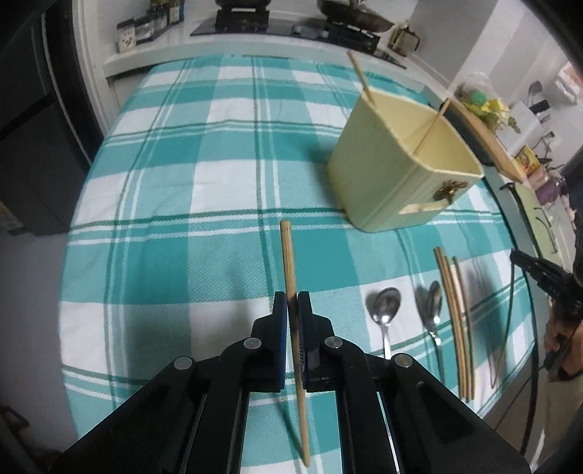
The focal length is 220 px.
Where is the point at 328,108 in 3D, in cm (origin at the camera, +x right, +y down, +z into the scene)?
(7.8, -26.3, 38.4)

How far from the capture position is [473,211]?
0.35 m

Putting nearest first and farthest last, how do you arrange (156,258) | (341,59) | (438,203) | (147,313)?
1. (147,313)
2. (156,258)
3. (438,203)
4. (341,59)

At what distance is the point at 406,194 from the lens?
19.4 centimetres

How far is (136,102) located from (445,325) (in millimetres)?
653

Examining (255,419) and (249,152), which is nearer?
(255,419)

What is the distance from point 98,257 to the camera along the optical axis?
187mm

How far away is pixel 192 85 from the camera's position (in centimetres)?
35.2

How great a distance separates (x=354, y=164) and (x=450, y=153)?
0.16 meters

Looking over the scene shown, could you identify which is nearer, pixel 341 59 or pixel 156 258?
pixel 156 258

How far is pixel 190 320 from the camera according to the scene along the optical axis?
0.19 meters

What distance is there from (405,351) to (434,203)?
0.19 metres

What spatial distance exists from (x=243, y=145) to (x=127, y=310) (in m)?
0.26

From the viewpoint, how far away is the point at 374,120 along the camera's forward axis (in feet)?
0.61

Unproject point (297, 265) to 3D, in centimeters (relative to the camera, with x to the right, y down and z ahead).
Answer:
(0.8, 2.5, 23.3)

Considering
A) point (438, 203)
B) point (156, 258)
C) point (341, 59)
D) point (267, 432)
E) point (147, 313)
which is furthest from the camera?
point (341, 59)

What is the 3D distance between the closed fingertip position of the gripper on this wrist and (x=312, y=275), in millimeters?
104

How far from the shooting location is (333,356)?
69 millimetres

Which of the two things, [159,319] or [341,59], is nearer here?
[159,319]

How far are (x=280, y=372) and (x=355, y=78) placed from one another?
69.3 cm

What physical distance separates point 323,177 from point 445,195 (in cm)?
16.1

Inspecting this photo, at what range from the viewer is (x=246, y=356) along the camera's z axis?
6.6cm

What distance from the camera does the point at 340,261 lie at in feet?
0.80

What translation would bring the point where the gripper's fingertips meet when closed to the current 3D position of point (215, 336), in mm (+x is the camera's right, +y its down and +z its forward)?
(-67, 52, 56)

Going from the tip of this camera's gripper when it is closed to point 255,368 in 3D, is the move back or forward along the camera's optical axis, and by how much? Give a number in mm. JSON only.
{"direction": "back", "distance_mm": 64}

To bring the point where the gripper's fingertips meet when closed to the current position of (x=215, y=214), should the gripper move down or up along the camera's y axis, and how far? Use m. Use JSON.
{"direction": "up", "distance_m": 0.065}

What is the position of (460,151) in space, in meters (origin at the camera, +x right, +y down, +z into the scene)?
(0.236, -0.125, 0.224)
